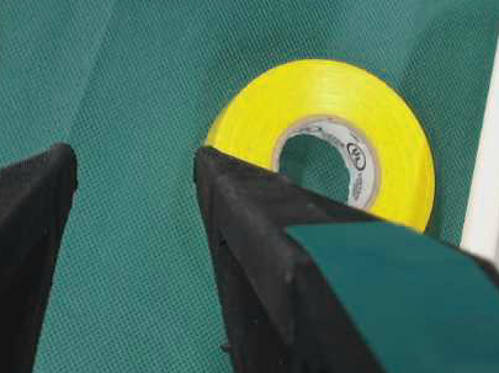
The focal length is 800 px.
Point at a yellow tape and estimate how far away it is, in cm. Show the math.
Position in the image: (334, 102)
Opposite edges: (242, 90), (432, 169)
Apparent span = √((432 − 242)² + (169 − 90)²) = 206 px
True span ≈ 6.8 cm
Distance from the camera = focal length × true span / apparent span = 800 × 6.8 / 206 = 26.4 cm
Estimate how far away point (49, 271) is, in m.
0.134
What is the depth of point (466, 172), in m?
0.283
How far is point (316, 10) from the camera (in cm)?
28.5
